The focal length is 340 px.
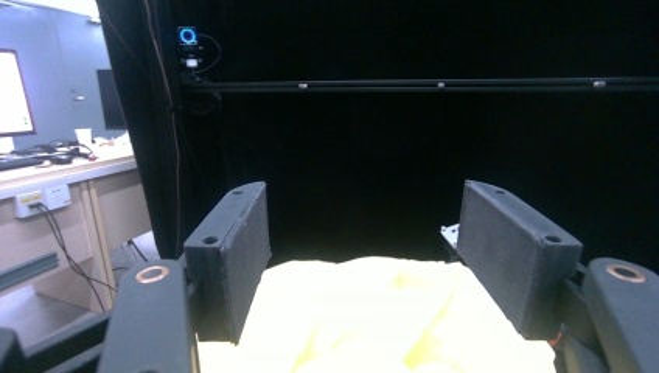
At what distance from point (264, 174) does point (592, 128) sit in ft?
3.865

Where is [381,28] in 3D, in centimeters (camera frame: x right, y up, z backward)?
(17.1, 52.7, -112.3)

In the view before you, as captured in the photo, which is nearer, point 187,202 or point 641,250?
point 641,250

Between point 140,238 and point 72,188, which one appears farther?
point 140,238

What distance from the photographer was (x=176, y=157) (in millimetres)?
1380

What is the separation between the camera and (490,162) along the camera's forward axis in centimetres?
112.4

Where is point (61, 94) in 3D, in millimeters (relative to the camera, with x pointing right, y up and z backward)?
(-3083, 1060, -3834)

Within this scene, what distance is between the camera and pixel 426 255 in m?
1.298

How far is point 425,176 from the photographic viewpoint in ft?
3.994

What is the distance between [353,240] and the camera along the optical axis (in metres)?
1.402

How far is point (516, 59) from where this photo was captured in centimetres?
101.2

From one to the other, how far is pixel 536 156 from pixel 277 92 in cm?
92.4

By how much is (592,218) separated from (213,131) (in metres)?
1.447

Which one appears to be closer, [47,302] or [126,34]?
[126,34]

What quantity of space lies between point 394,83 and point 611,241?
85.0 cm

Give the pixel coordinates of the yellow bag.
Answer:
[373, 311]

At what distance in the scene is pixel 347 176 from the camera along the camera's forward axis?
1.330m

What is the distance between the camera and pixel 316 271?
0.242 m
